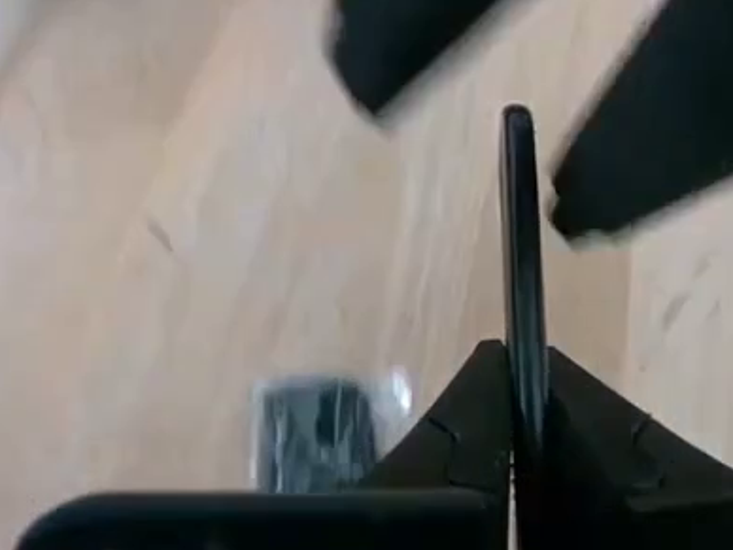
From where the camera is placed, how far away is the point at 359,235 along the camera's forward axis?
0.168 m

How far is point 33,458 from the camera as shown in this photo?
0.469 ft

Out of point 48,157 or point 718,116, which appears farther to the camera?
point 48,157

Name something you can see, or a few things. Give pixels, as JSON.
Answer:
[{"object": "thin black comb", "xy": [520, 259]}]

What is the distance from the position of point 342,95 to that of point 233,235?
0.178 feet

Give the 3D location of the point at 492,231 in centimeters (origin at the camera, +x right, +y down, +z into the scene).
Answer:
(3.6, -1.2, 17.1)

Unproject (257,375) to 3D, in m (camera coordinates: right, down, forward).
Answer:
(-0.025, 0.024, 0.152)

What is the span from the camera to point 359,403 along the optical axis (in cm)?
15.1

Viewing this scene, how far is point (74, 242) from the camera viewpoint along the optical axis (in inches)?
6.34

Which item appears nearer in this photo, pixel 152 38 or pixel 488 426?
pixel 488 426

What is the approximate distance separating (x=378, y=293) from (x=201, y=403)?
0.050 meters

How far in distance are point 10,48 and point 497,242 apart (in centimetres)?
14.4

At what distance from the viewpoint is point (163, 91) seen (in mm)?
179

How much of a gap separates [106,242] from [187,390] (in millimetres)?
43

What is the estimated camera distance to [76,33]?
0.603 ft

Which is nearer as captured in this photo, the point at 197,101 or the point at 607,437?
the point at 607,437

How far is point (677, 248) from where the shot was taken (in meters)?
0.174

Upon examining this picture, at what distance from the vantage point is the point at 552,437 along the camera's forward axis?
0.250ft
